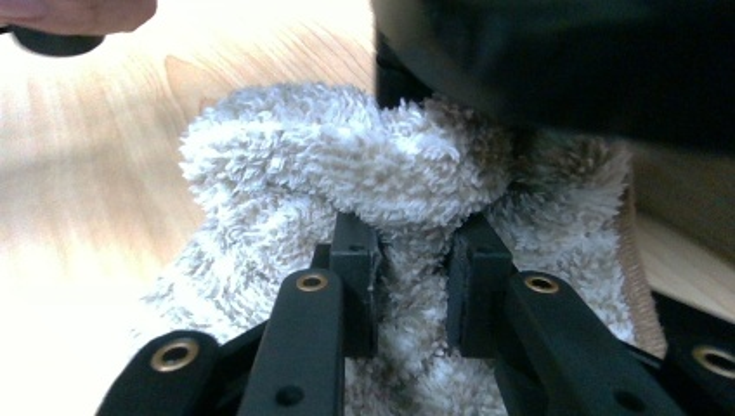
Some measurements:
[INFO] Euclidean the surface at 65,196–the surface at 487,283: 180mm
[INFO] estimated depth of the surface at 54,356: 122mm
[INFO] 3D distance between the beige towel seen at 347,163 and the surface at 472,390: 63mm
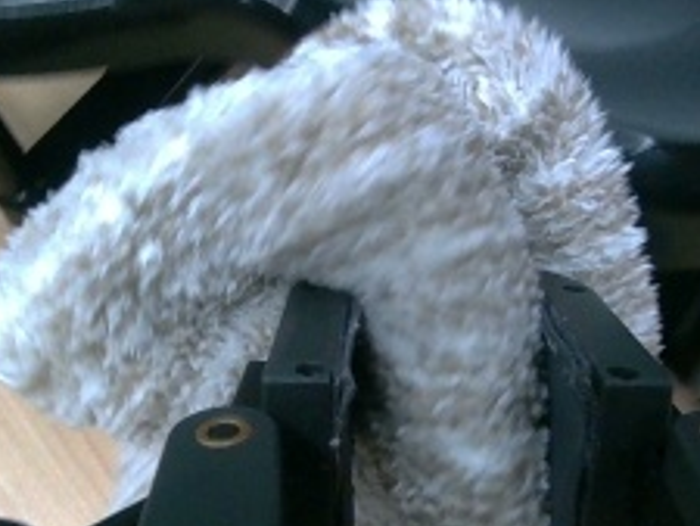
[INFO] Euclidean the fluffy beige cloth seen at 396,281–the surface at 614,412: 32mm
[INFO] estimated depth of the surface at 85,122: 285mm
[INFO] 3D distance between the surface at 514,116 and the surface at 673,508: 53mm
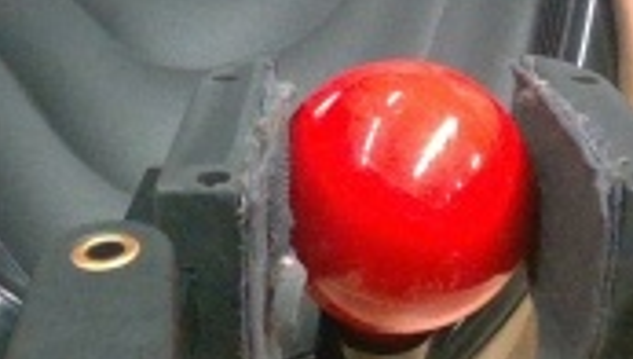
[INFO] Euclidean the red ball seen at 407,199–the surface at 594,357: 25mm
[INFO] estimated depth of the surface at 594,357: 81mm
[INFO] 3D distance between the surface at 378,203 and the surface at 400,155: 6mm
